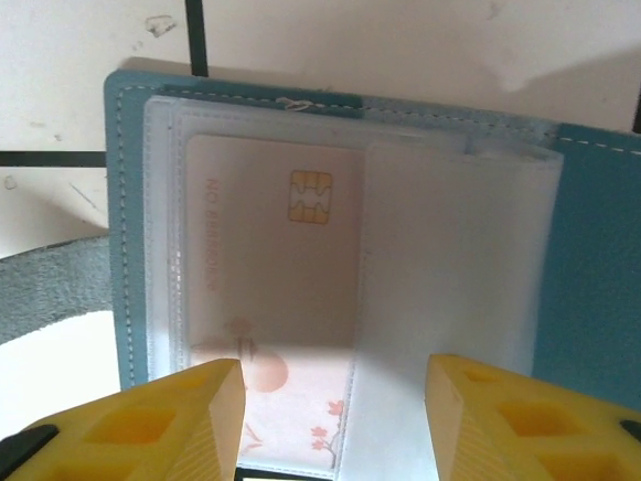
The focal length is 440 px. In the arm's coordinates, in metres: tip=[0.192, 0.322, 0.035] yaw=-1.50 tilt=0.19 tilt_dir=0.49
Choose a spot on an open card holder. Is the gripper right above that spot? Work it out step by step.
Open card holder: pixel (618, 284)
Spot straight below the gripper: (338, 347)
Error right in the picture ≈ 0.068 m
Error up in the picture ≈ 0.013 m
Picture right, in the arm's axes = (cos(yaw), sin(yaw)) = (cos(-1.50), sin(-1.50)) = (0.071, -0.997)
Picture up, in the arm's axes = (-sin(yaw), cos(yaw)) = (0.997, 0.071)
Move = error right · picture right + error up · picture up = 0.068 · (0.071, -0.997) + 0.013 · (0.997, 0.071) = (0.018, -0.067) m
New position = tip + move = (0.192, 0.322) + (0.018, -0.067) = (0.210, 0.255) m
Distance to move = √(0.018² + (-0.067)²) = 0.069 m
Lined up (within 0.02 m)? 0.069 ≥ 0.02, so no
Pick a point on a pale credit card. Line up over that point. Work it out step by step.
Pale credit card: pixel (271, 271)
Spot straight below the gripper: (338, 347)
Error right in the picture ≈ -0.016 m
Error up in the picture ≈ 0.019 m
Picture right, in the arm's axes = (cos(yaw), sin(yaw)) = (cos(-1.50), sin(-1.50)) = (0.071, -0.997)
Picture up, in the arm's axes = (-sin(yaw), cos(yaw)) = (0.997, 0.071)
Move = error right · picture right + error up · picture up = -0.016 · (0.071, -0.997) + 0.019 · (0.997, 0.071) = (0.018, 0.017) m
New position = tip + move = (0.192, 0.322) + (0.018, 0.017) = (0.210, 0.339) m
Distance to move = √(0.018² + 0.017²) = 0.025 m
Lined up already (within 0.02 m)? 0.025 ≥ 0.02, so no
